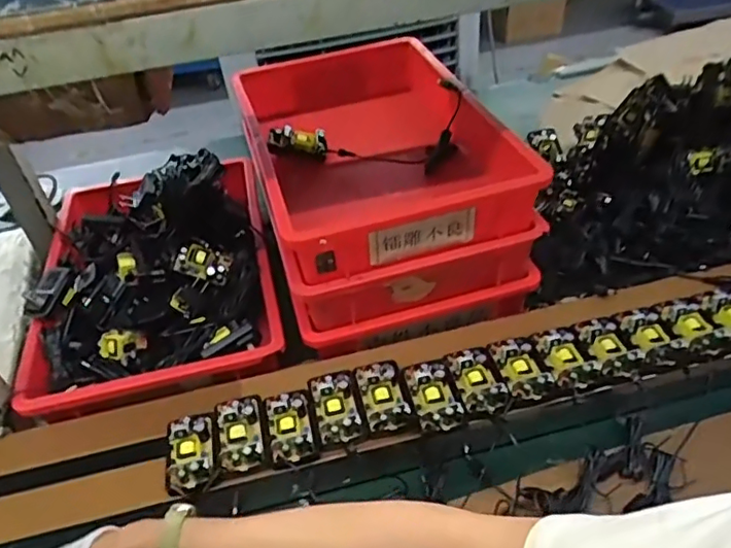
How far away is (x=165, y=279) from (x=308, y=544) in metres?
0.41

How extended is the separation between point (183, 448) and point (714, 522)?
0.45 meters

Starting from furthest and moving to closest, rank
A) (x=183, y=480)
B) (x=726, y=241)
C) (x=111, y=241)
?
1. (x=111, y=241)
2. (x=726, y=241)
3. (x=183, y=480)

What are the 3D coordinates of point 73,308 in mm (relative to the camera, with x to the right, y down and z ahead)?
(-352, 42, 727)

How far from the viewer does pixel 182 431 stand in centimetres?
58.6

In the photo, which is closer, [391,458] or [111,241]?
[391,458]

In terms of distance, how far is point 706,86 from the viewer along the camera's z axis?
727mm

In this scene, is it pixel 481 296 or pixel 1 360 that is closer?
pixel 481 296

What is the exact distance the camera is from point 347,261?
62.0 centimetres

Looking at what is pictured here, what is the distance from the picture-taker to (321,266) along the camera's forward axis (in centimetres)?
61.6

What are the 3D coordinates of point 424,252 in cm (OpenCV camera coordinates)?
(6.1, -2.2, 62.6)

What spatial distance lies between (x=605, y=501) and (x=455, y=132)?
480 millimetres

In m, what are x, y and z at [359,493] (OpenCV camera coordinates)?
(-0.006, 0.219, 0.600)

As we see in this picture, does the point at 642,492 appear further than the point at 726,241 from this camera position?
No

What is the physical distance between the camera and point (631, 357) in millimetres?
600

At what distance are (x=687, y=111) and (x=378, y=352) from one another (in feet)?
1.61

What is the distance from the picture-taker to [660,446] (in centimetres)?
58.9

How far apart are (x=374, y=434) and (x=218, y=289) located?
277mm

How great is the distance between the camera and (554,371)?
24.03 inches

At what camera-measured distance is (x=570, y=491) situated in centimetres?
56.0

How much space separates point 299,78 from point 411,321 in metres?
0.42

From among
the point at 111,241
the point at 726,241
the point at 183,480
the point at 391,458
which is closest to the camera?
the point at 183,480

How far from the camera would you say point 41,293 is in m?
0.71
